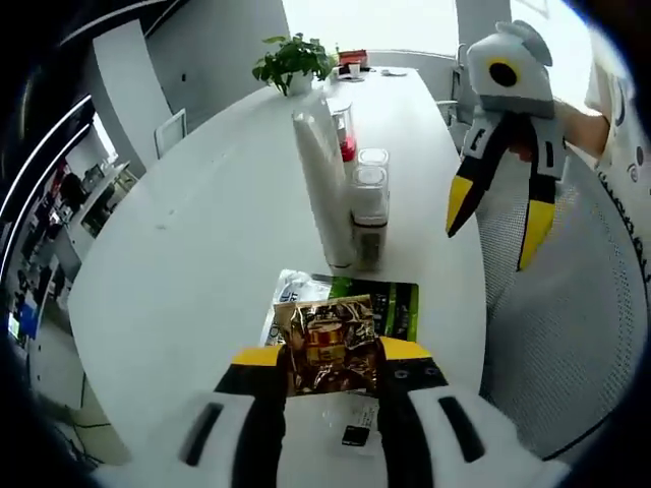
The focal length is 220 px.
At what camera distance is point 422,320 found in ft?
0.64

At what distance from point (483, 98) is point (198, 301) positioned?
39.4 centimetres

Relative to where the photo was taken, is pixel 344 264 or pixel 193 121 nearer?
pixel 344 264

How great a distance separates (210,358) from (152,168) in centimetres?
97.4

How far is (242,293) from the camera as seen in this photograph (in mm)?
245

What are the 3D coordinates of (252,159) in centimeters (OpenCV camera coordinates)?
(-18.3, -19.9, 45.8)

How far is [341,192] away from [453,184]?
9.4 cm

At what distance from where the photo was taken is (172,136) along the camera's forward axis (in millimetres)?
884

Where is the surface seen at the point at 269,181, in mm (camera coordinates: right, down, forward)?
(-115, -116, 381)

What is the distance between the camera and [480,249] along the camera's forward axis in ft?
0.75

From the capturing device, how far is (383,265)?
239 millimetres

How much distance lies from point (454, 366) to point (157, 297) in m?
0.42

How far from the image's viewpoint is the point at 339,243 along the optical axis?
0.18 metres

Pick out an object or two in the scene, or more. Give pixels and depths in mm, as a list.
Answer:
- gold sachet (333,344): 113 mm
- green packet (392,305): 208 mm

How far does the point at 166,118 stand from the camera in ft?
5.87

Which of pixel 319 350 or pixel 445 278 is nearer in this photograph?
pixel 319 350

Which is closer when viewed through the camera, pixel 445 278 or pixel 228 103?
pixel 445 278

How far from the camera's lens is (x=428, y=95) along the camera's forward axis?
65.1cm
